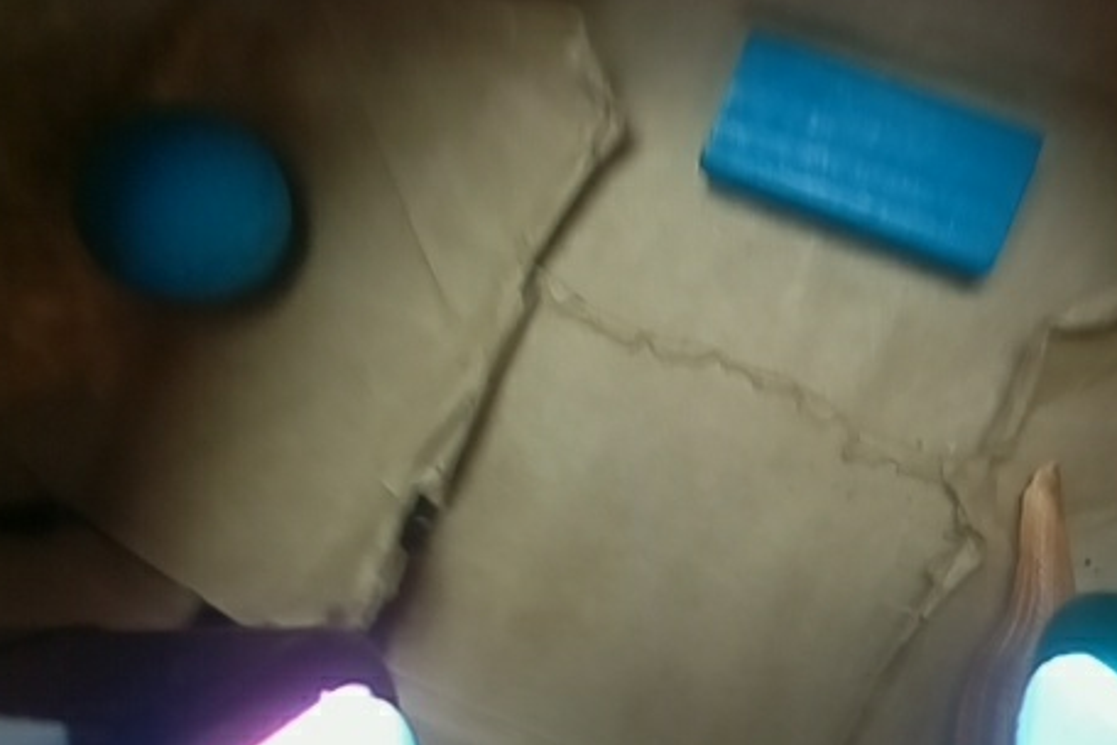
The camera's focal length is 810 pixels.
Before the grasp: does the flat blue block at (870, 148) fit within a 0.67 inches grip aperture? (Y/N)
N.
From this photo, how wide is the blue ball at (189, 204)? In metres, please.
0.049 metres.
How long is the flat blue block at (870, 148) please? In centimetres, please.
6.3 centimetres.
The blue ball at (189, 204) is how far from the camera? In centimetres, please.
16.9 centimetres.
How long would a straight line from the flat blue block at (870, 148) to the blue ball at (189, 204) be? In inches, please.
5.7 inches.
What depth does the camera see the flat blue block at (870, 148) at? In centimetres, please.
16.1 centimetres.
